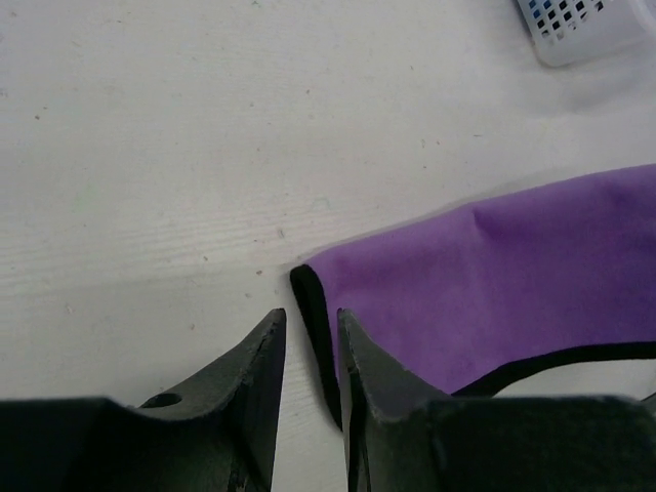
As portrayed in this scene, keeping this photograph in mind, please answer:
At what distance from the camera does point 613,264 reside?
0.950ft

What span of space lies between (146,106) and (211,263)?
0.101 meters

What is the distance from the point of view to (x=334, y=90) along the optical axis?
29.1cm

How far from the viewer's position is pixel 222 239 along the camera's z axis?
24.0 cm

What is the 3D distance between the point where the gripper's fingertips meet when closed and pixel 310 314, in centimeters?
10.1

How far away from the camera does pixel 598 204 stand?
0.934 feet

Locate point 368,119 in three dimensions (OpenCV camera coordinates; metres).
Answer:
(0.025, -0.098, 0.300)

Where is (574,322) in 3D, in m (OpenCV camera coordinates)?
(0.187, 0.057, 0.308)

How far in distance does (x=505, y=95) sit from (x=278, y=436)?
347 mm

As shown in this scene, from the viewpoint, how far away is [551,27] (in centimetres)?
36.7

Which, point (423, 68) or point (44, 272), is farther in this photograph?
point (423, 68)

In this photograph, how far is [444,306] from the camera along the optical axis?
0.291 m

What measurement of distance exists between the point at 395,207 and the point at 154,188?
0.537 ft

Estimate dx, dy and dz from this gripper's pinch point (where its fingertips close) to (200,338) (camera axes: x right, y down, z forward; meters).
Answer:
(-0.068, 0.026, 0.078)

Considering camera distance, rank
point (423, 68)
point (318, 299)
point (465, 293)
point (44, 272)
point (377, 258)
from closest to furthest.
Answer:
point (44, 272) → point (318, 299) → point (377, 258) → point (465, 293) → point (423, 68)

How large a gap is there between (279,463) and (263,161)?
0.186 metres

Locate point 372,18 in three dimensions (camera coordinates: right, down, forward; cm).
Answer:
(3.0, -18.5, 31.8)

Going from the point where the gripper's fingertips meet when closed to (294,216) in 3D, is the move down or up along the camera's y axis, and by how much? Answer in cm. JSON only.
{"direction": "up", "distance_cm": 4.6}

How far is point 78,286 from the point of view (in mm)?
205

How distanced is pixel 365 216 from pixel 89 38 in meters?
0.199

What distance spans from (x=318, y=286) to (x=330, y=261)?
19 mm

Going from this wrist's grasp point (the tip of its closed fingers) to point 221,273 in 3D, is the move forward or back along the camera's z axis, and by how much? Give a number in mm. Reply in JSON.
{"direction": "forward", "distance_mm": 89}

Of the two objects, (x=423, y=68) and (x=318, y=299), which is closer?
(x=318, y=299)

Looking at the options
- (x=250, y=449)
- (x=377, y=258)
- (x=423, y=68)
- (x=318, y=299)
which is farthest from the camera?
(x=423, y=68)

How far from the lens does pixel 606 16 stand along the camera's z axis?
1.048 ft

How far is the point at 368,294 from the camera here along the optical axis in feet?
0.876

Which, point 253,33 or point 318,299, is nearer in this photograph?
point 318,299
